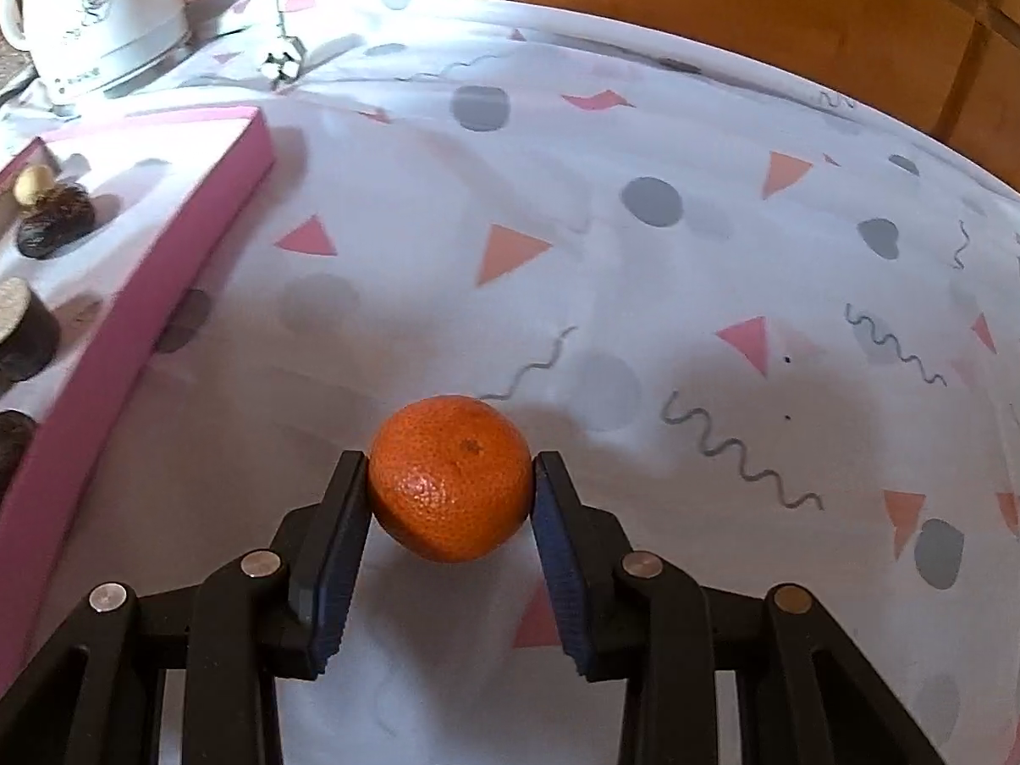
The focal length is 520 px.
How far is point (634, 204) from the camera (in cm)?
22.9
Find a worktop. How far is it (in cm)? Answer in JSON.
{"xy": [673, 243], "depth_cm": 21.3}
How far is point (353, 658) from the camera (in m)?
0.111
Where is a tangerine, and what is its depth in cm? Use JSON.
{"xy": [450, 478], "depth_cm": 10.3}
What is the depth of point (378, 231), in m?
0.212
